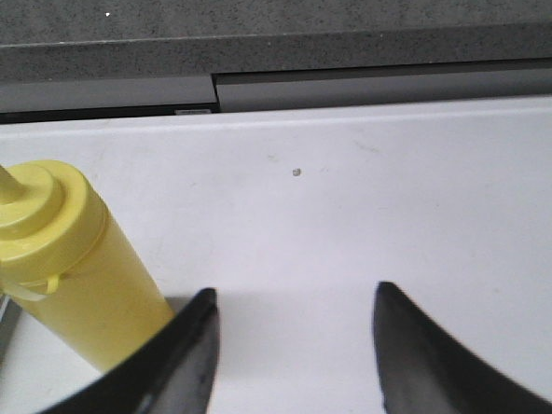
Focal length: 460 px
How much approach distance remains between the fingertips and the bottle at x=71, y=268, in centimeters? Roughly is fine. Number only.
9
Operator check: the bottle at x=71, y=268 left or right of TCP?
left
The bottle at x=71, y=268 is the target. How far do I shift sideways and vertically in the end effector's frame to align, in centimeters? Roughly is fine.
11 to the left and 4 down
